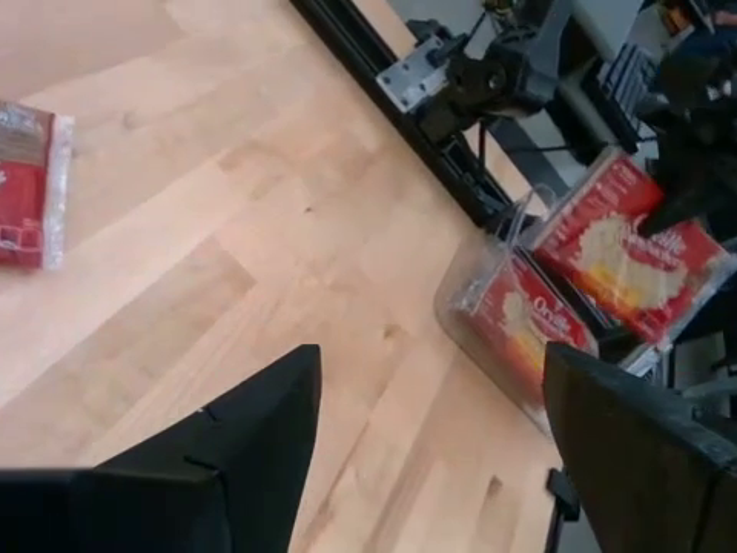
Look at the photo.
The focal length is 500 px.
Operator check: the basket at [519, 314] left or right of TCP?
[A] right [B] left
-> [A] right
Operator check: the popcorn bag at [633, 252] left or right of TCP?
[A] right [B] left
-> [A] right
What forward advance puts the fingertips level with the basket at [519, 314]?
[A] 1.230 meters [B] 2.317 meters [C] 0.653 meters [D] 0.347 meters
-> [D] 0.347 meters
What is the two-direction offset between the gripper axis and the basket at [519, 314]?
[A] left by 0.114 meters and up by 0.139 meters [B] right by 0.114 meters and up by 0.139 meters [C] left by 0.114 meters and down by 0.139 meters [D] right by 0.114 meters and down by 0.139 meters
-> [D] right by 0.114 meters and down by 0.139 meters
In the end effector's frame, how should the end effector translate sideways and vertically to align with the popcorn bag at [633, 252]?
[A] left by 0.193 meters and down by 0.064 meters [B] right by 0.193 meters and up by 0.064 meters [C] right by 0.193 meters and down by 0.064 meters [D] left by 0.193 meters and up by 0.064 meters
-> [C] right by 0.193 meters and down by 0.064 meters
